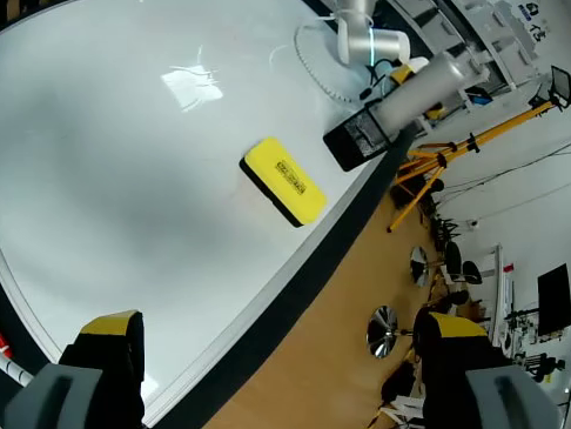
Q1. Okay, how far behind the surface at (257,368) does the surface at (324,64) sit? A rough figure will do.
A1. 26 centimeters

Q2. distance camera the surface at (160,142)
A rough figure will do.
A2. 23 centimeters

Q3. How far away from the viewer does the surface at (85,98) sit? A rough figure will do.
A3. 19 centimeters

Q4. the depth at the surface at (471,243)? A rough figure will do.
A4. 238 centimeters

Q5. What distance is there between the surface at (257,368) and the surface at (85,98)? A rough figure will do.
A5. 36 centimeters

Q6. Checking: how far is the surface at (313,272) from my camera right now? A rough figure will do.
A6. 30 centimeters

